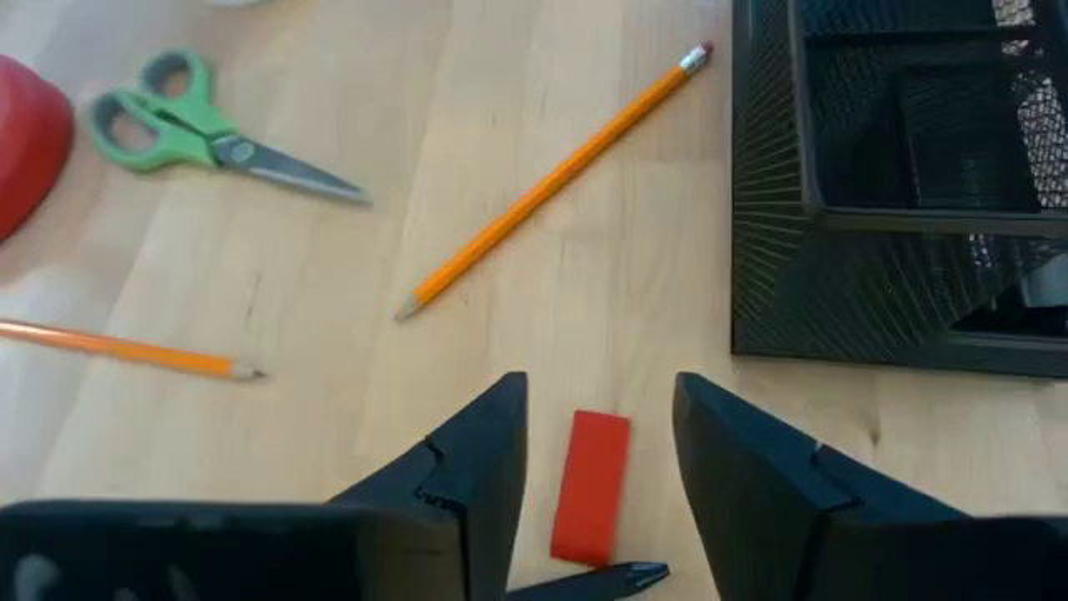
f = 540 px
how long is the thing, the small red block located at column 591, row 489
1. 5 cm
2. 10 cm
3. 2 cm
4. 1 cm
1
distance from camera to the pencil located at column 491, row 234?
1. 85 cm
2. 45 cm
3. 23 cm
3
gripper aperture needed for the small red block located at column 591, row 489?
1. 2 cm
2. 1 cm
1
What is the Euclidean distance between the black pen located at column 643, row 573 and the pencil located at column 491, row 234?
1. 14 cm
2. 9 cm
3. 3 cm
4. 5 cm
1
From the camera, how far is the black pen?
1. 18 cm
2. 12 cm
1
